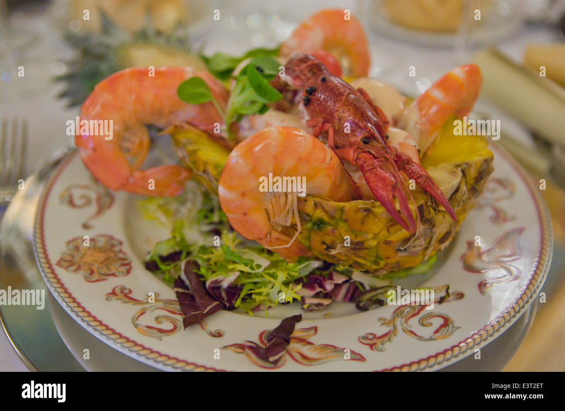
Which object lies further away from the lens, the white plate seen at (314, 339) or the orange shrimp seen at (132, 132)?
Answer: the orange shrimp
how far away is the hollowed pineapple half from the camera in this shot
Answer in cm.
Answer: 36.2 cm
Let me know the depth of the curly frisée lettuce seen at (243, 260). Answer in cm.
Answer: 39.7 cm
In this image, is the spot at (191, 100) over 61 cm away from the camera? (yes/no)
Answer: no
Range to the spot at (285, 194) (cm)?
Answer: 37.3 cm
Can you tell how far the spot at (330, 213) is from the camera (cm)?
Answer: 36.6 cm
